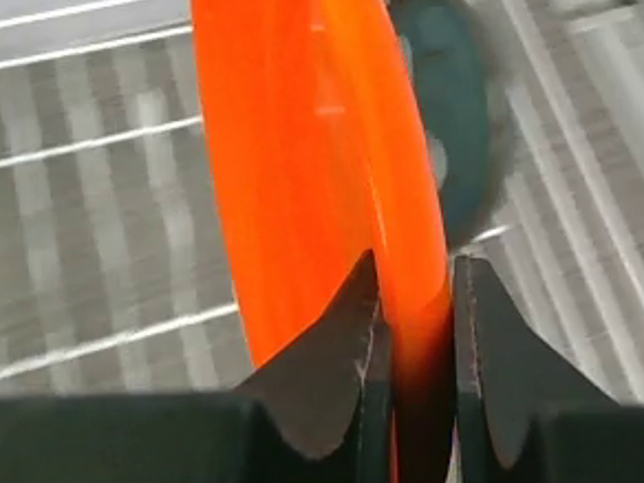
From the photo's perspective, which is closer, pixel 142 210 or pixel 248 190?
pixel 248 190

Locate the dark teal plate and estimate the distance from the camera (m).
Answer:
(448, 98), 0.433 m

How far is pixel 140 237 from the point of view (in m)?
0.48

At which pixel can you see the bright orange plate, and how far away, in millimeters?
(301, 109), 203 millimeters

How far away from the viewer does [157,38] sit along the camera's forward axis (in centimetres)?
52.7

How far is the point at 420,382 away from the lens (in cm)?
10.4

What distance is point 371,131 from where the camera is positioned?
0.339 feet

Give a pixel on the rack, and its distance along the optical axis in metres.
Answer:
(27,87), 0.512 metres

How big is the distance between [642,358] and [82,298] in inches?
11.81

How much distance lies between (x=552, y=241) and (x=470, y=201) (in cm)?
10.3

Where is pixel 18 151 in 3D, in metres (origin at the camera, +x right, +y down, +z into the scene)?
(-0.165, -0.051, 0.499)

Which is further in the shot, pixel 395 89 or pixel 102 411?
pixel 395 89

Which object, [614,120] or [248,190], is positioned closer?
[248,190]

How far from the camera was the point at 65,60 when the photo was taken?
1.703 feet

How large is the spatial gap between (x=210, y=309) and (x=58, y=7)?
0.605ft

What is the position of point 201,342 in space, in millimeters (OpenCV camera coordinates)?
(-60, 51, 463)

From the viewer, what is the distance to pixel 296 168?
212 mm

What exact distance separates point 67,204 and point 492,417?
0.44 m

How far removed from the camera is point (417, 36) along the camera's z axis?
44.6 centimetres

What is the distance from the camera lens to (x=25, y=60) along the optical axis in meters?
0.51
